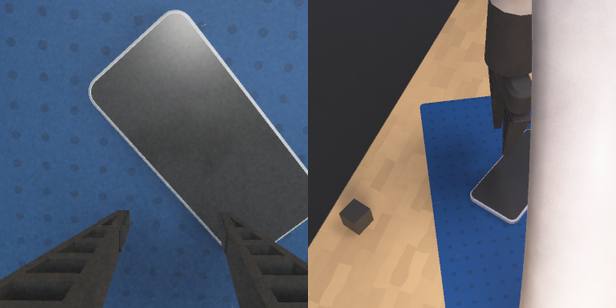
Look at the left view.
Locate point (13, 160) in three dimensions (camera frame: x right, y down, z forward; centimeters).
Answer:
(-8.8, 0.4, 19.1)

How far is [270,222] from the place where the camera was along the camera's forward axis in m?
0.175

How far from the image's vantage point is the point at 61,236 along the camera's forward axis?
0.657ft

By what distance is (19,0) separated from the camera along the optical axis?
17.0cm

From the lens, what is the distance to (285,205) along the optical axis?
0.563 feet

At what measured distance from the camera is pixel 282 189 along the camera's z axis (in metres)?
0.170

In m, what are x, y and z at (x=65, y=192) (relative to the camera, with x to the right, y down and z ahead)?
(-0.057, 0.025, 0.193)

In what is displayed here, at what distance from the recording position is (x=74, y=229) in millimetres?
198

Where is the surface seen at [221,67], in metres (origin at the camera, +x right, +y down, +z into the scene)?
(0.039, -0.049, 0.158)

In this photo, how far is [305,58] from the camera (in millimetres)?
159

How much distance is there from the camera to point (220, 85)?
0.525 ft

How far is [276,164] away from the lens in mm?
167
